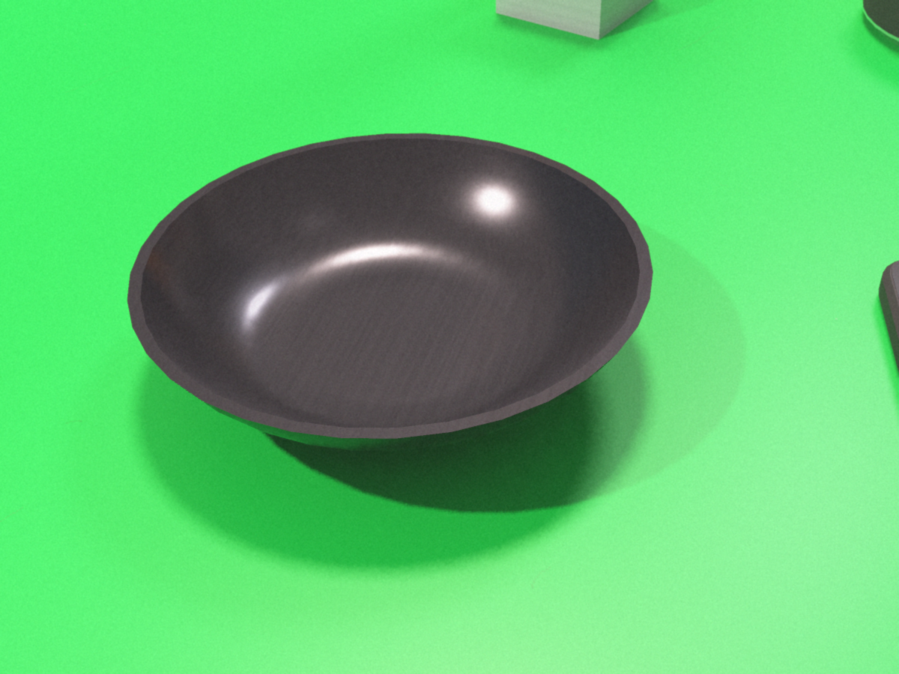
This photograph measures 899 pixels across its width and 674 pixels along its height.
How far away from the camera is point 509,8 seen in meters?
0.439

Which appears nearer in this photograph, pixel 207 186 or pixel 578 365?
pixel 578 365

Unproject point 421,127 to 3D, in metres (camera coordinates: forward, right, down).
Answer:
(0.375, -0.009, -0.067)

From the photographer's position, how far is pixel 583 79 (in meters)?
0.399

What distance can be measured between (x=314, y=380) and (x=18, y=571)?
7.6 cm

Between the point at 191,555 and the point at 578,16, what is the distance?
265 mm

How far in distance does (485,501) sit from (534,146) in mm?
151

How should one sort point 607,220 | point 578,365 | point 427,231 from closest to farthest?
1. point 578,365
2. point 607,220
3. point 427,231

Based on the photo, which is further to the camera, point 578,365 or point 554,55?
point 554,55

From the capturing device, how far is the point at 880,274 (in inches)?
12.09

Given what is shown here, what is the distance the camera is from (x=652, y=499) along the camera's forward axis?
0.246m

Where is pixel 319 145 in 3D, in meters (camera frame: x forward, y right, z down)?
(0.314, -0.035, -0.052)

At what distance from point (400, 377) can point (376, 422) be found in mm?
16

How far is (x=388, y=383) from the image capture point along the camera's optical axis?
0.271 m

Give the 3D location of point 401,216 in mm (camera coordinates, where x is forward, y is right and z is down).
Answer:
(316, -13, -32)

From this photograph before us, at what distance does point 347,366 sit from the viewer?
0.276 m

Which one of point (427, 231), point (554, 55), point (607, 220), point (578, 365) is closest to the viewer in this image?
point (578, 365)

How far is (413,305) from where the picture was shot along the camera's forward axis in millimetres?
294

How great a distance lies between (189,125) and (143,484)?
0.534 ft

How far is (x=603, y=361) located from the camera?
241 millimetres

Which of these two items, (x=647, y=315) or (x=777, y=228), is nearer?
(x=647, y=315)

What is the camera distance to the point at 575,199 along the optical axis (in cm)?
29.7

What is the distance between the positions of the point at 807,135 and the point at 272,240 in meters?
0.173
